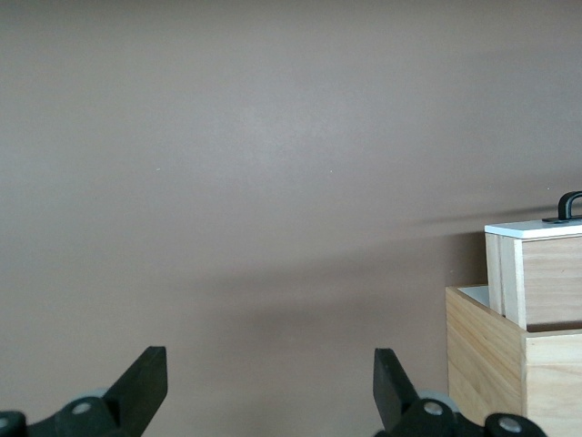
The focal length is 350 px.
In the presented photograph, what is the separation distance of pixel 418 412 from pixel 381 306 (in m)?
0.503

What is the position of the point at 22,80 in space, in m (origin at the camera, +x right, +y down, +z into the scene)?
(-0.419, -0.219, 0.540)

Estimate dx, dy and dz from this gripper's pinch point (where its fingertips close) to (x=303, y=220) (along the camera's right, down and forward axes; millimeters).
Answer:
(25, -65, 405)

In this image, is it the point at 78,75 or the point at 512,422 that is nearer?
the point at 512,422

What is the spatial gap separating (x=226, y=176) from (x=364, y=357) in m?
0.378

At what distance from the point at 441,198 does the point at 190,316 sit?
45.5cm

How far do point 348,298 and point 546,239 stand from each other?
11.33 inches

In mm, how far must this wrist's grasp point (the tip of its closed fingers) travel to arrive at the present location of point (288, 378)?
480

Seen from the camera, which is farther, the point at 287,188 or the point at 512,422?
the point at 287,188

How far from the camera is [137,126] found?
0.549 m

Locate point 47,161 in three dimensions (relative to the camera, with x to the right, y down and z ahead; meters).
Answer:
(-0.391, -0.097, 0.555)

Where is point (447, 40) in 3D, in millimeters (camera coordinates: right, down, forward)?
(237, -280, 538)

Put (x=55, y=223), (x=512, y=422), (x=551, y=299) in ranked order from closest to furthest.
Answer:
(x=512, y=422) → (x=551, y=299) → (x=55, y=223)

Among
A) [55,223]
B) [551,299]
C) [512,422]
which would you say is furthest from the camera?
[55,223]

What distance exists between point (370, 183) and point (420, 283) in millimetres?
186

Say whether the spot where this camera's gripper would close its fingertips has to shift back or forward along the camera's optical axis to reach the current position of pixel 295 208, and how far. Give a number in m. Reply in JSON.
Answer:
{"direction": "forward", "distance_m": 0.402}

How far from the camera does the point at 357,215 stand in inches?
22.39

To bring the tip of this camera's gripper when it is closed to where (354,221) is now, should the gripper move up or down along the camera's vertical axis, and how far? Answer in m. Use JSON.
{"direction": "up", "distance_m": 0.063}

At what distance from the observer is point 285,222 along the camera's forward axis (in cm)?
56.9

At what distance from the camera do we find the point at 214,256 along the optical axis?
0.575 m

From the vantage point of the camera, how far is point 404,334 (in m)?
0.592

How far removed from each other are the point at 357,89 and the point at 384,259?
272mm

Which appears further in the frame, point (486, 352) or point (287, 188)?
point (287, 188)

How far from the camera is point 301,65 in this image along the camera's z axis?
0.540 meters

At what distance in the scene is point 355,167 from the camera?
0.560 m

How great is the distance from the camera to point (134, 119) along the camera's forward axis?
548 mm

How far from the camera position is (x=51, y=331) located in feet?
1.930
